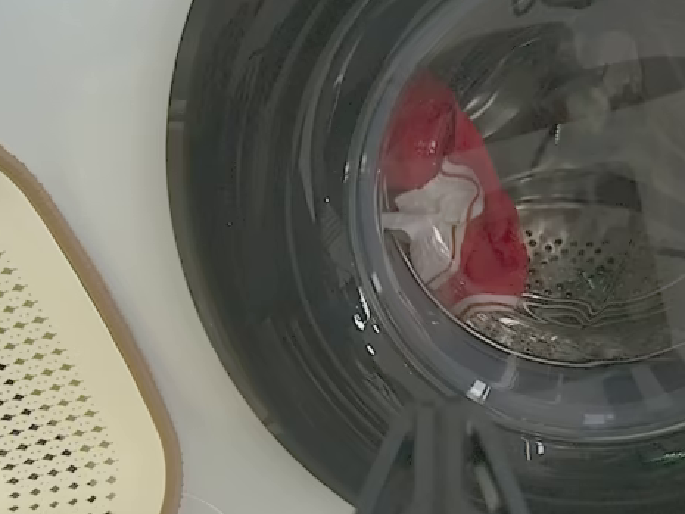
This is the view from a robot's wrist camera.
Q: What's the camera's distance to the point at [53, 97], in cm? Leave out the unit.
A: 44.0
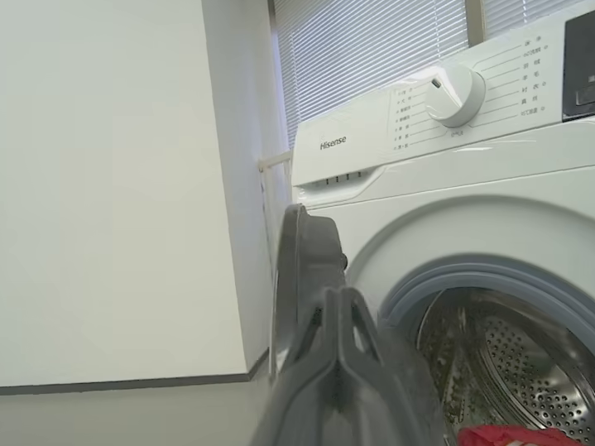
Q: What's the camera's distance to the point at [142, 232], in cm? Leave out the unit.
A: 150.3
